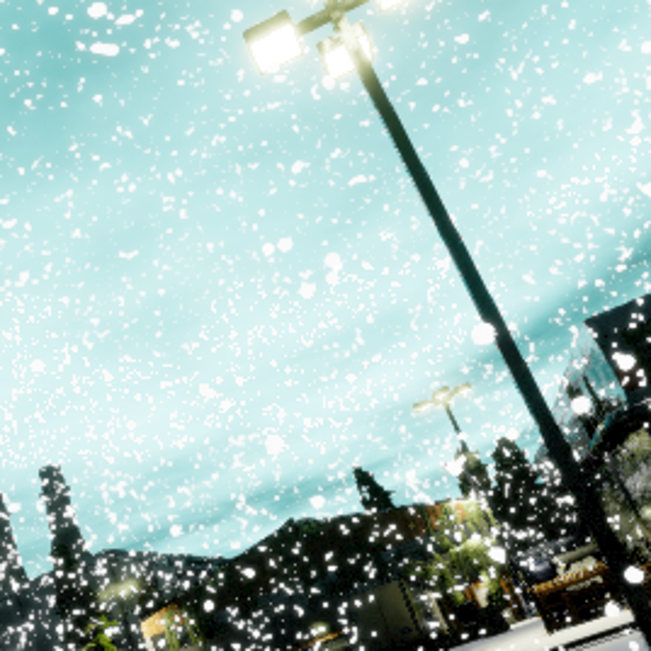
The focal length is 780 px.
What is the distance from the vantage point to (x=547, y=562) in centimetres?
4413

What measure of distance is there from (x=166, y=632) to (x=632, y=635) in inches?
1389

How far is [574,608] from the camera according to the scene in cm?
3081

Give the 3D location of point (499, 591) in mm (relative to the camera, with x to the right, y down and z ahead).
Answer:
(9930, 16004, 48489)

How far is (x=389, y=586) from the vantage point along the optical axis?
35.4m

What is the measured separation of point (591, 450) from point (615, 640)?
49.0 ft

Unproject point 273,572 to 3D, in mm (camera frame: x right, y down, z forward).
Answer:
(-3870, 16438, 51517)

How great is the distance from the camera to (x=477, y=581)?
162 ft

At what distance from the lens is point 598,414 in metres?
41.1

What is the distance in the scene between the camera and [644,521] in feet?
139

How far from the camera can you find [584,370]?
3978 centimetres

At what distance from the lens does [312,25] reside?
10.5m

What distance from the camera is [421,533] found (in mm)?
50662

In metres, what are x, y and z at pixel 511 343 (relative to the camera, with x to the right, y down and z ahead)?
(1.90, 0.20, 8.74)
